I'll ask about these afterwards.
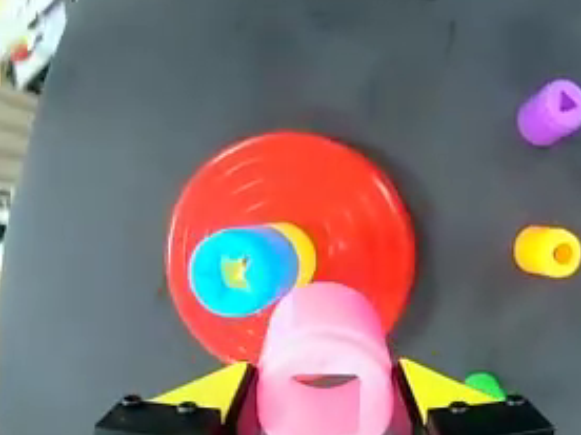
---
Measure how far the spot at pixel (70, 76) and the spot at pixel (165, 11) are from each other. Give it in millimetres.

108 mm

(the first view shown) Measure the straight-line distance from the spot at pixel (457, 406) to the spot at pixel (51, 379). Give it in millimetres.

403 mm

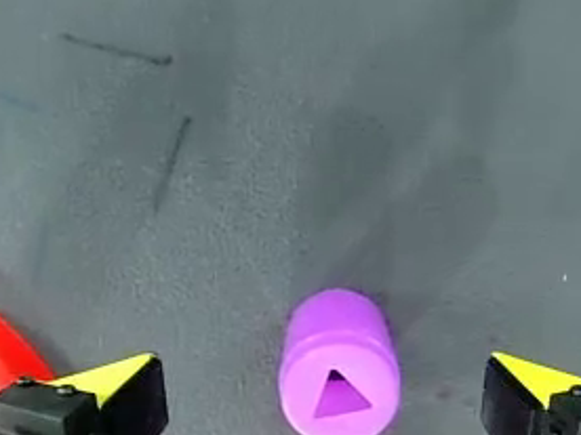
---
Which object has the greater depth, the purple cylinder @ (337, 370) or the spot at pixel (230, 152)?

The spot at pixel (230, 152)

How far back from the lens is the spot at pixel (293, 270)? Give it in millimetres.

155 mm

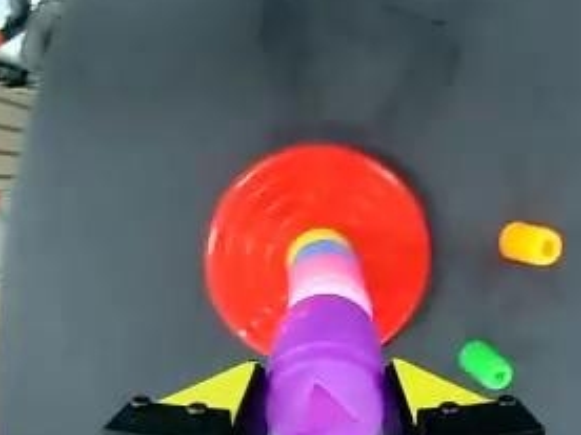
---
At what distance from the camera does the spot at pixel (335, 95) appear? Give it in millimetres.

342 mm

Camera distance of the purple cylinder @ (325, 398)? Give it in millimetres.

107 mm

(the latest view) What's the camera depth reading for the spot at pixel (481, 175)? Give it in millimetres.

346 mm

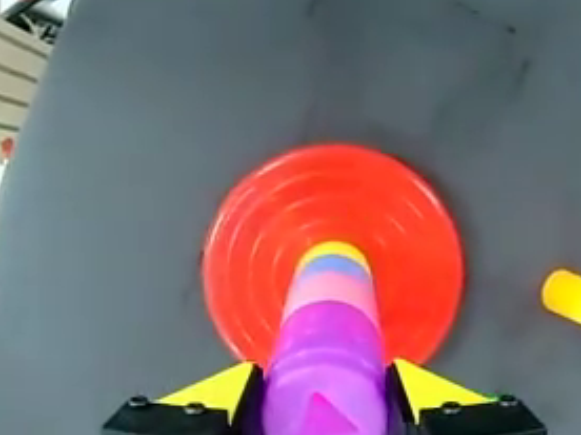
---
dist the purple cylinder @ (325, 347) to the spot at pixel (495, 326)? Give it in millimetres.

229 mm

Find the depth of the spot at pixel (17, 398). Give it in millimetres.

336 mm

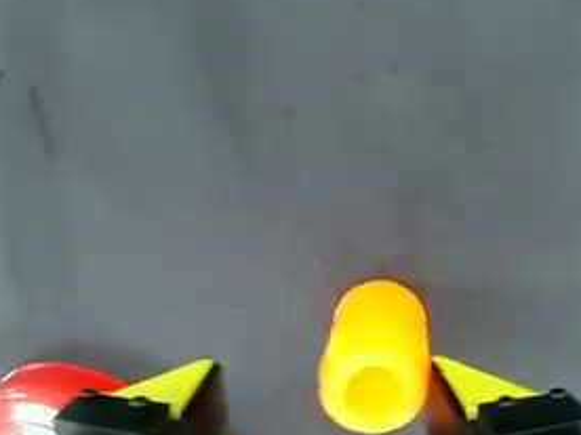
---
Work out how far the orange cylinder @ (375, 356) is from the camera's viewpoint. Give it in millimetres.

104 mm

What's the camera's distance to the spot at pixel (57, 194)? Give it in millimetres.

171 mm

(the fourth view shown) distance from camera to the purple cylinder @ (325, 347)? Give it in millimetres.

112 mm

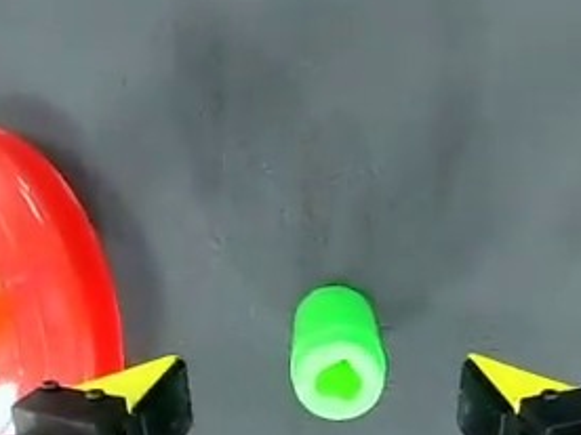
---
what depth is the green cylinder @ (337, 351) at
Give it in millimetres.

110 mm

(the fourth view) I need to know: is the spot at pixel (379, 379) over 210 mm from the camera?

No

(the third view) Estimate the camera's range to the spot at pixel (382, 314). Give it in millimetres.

328 mm

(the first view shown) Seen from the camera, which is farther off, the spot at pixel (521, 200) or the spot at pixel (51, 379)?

The spot at pixel (51, 379)

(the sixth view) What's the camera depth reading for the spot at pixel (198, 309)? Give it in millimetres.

162 mm

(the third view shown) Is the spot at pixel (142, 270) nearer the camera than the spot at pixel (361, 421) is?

No

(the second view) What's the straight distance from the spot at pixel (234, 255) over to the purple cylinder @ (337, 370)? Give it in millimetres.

66 mm

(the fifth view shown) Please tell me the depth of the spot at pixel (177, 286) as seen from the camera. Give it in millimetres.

165 mm

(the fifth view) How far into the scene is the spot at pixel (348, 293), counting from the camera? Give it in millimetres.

154 mm

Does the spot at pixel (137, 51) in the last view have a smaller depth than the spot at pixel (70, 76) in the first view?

Yes

